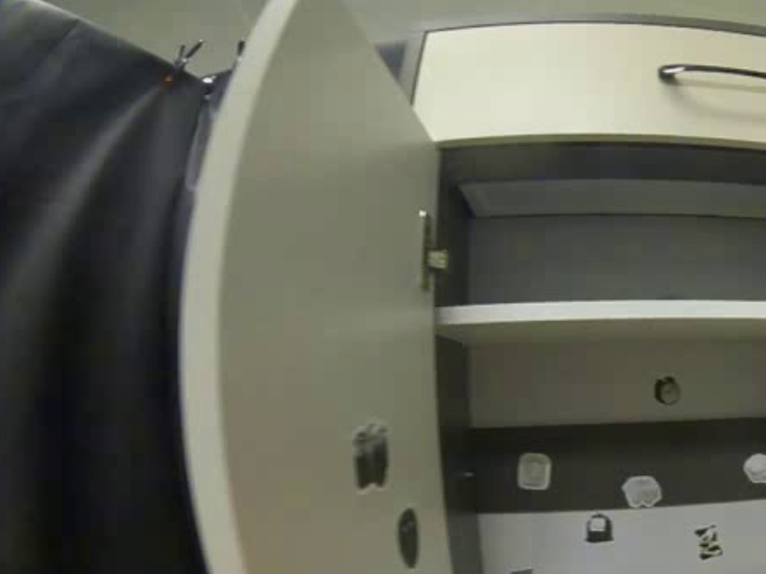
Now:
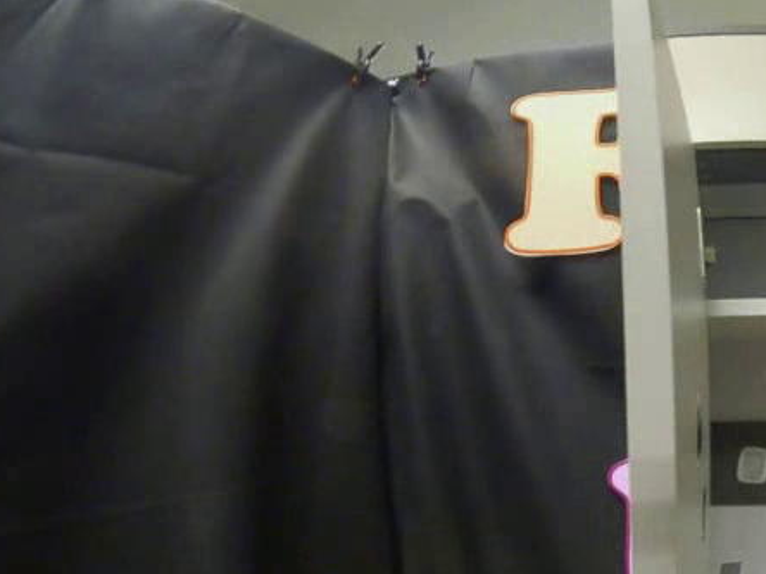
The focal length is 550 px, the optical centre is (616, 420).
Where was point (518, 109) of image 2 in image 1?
hidden
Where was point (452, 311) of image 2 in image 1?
hidden
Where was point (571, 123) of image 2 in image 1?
hidden
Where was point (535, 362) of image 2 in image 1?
hidden
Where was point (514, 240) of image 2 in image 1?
hidden
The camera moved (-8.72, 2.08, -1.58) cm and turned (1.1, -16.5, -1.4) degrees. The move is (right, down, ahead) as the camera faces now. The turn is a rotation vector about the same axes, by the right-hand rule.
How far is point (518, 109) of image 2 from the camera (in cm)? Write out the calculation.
Same point in image 1: hidden, so can't triangulate
Depth by eye ≈ 72.9 cm
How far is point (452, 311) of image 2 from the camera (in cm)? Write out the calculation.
Same point in image 1: hidden, so can't triangulate
Depth by eye ≈ 73.5 cm
